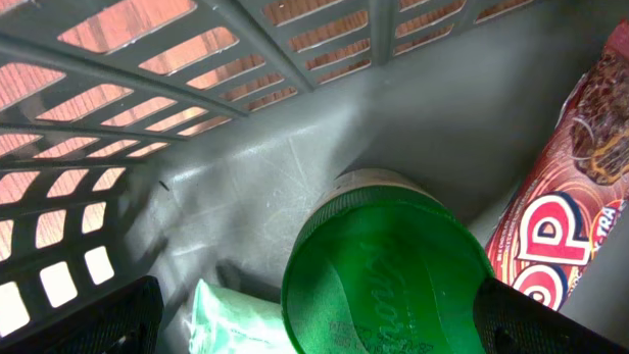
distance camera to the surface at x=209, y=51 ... 92 millimeters
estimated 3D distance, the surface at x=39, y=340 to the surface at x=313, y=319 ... 68 millimeters
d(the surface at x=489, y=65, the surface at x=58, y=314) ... 240 millimeters
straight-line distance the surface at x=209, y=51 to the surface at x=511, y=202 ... 154 millimeters
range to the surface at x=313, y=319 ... 104 millimeters
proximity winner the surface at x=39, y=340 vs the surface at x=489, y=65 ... the surface at x=39, y=340
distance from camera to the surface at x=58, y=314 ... 157 millimeters
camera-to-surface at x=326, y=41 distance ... 110 millimeters
